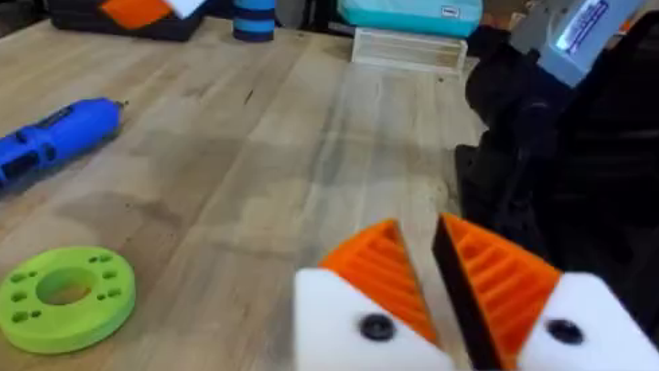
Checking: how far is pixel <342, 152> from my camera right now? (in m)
0.574 m.

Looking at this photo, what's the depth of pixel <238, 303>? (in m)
0.359 m.

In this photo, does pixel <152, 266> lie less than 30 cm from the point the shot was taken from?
No.

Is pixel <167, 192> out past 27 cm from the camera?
Yes.

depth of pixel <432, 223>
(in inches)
18.8 in.

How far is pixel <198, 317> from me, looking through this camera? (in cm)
34.3 cm.

